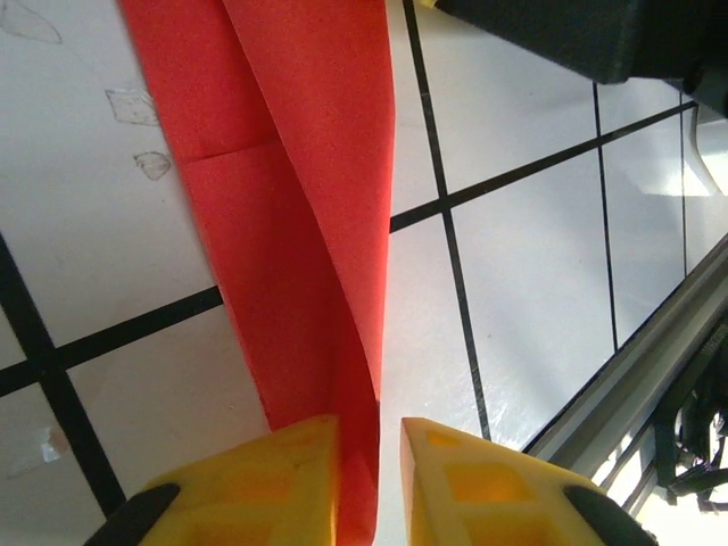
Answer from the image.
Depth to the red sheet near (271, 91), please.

8.4 cm

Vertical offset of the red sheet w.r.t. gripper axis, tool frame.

Up: 6.6 cm

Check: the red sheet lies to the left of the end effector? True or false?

True

